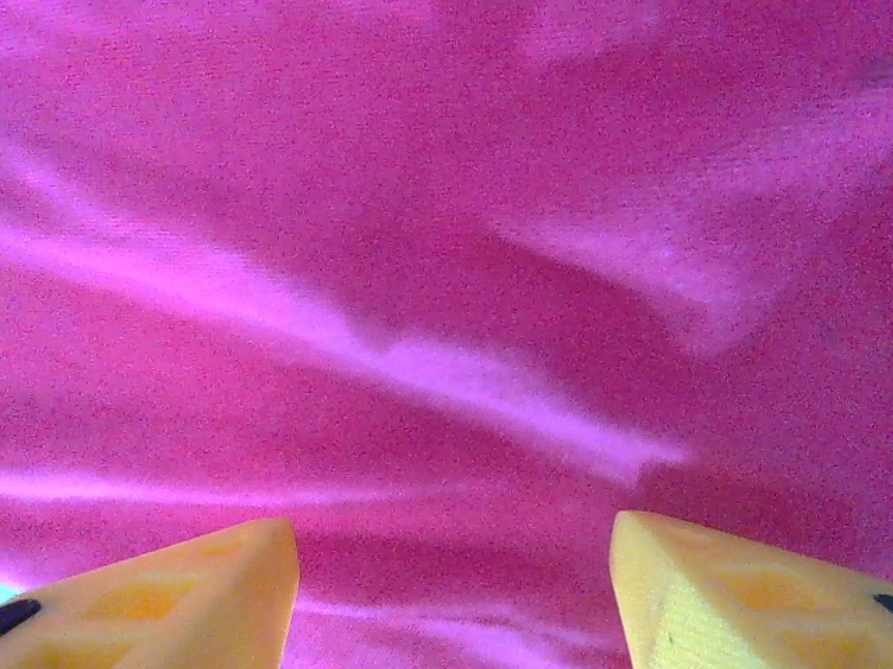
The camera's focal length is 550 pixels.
how far is the cloth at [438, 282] in front of gripper along the direction its pointing
[centimetres] Tell me briefly. Answer: 2.0 cm from the fingertips.
Move the jaws to point at the cloth: how far each way, in centimetres? Tell me briefly. Answer: 0.3 cm to the left and 4.0 cm up, roughly.
